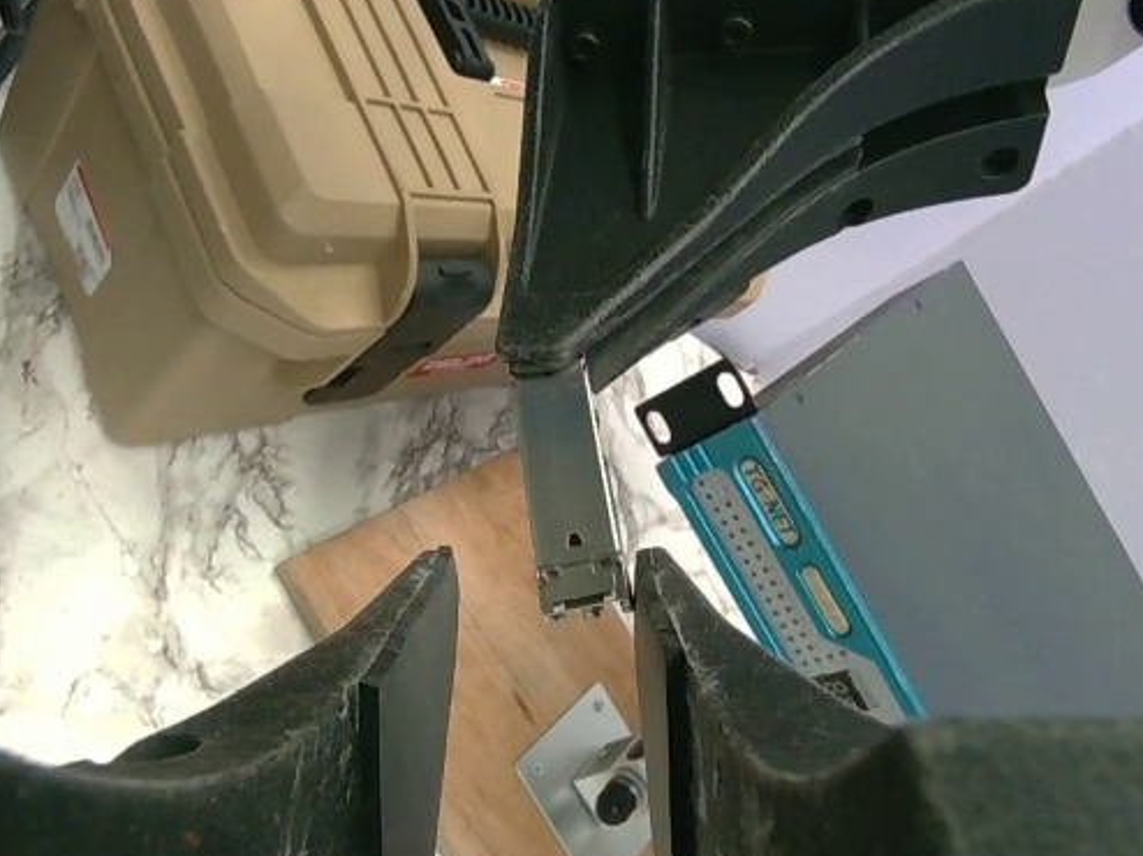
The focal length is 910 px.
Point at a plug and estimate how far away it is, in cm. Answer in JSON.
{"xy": [574, 500], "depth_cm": 14.5}
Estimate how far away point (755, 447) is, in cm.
28.7
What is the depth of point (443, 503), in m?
0.598
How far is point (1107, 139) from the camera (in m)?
0.818
